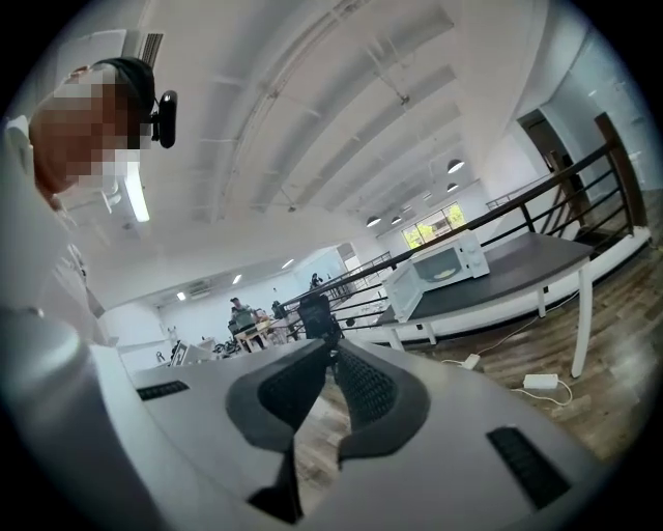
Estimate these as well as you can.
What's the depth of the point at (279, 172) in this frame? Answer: About 3.21 meters
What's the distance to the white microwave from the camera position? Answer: About 0.97 meters
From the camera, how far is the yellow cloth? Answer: No yellow cloth in this image
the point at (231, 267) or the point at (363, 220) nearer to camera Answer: The point at (231, 267)
